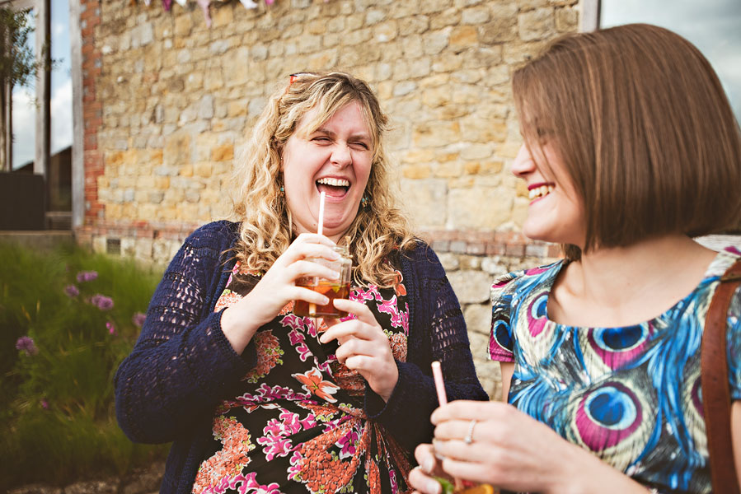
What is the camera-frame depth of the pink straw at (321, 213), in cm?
143.6
